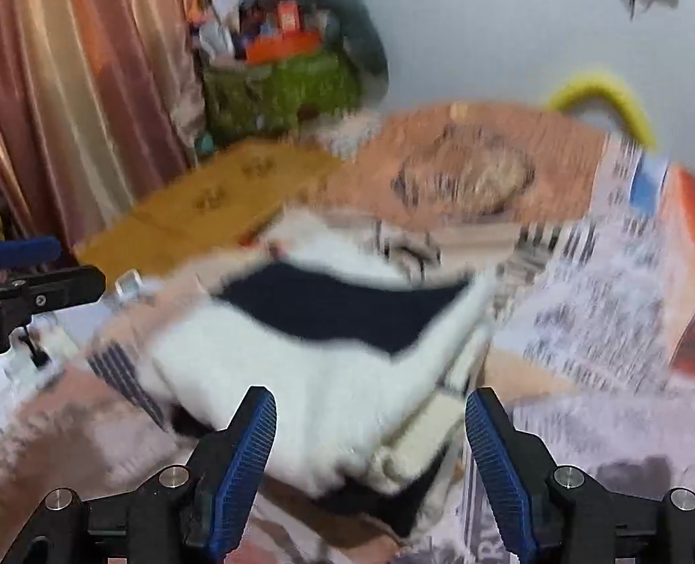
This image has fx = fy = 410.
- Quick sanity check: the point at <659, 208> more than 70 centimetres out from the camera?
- No.
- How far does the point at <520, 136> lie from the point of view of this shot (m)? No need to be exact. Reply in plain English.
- The distance from the camera to the point at <520, 136> is 0.58 metres.
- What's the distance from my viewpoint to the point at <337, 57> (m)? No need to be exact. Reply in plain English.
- From the lens, the point at <337, 57> is about 1.47 metres away.
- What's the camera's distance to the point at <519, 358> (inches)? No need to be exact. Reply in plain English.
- The range from the camera to the point at <519, 358> is 10 inches.
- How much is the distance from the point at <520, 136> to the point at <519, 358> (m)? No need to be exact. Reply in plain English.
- In the real scene, the point at <520, 136> and the point at <519, 358> are separated by 0.47 metres, point to point.
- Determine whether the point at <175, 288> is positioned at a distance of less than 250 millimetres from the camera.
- No.
